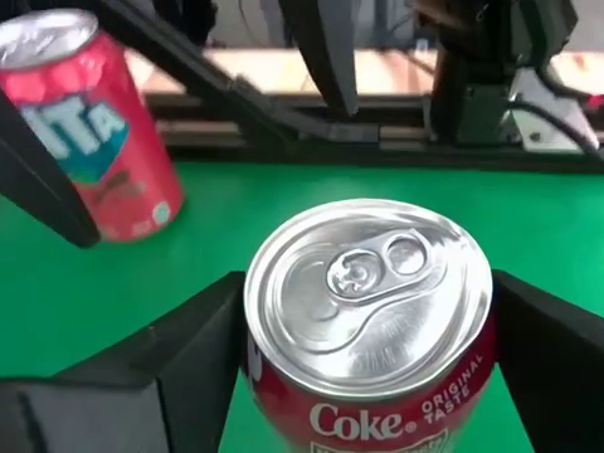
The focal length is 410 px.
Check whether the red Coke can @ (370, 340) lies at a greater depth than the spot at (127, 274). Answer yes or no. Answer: no
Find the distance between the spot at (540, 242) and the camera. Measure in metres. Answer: 0.237
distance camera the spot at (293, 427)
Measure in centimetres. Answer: 8.7
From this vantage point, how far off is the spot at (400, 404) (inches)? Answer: 3.0
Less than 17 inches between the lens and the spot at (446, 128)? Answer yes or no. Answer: yes
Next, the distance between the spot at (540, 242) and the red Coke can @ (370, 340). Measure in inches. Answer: 8.0
